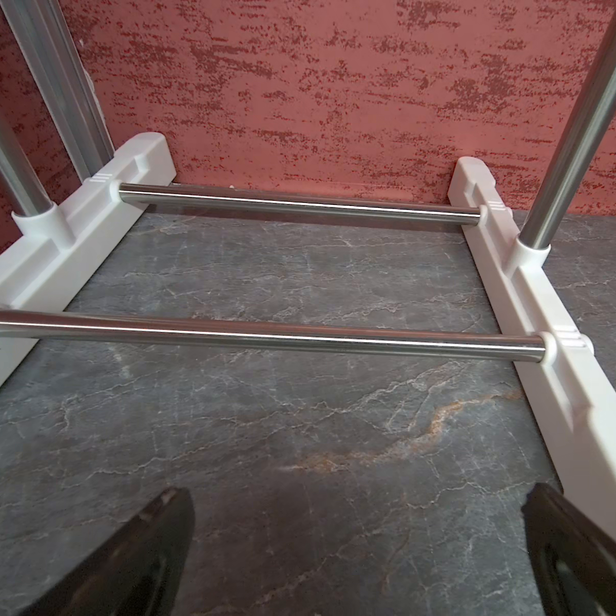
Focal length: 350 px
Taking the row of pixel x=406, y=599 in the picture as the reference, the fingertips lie above it.
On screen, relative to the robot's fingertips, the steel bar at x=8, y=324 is higher.
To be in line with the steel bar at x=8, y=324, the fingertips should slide 204 mm to the left.
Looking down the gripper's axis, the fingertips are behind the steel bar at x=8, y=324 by 114 mm.
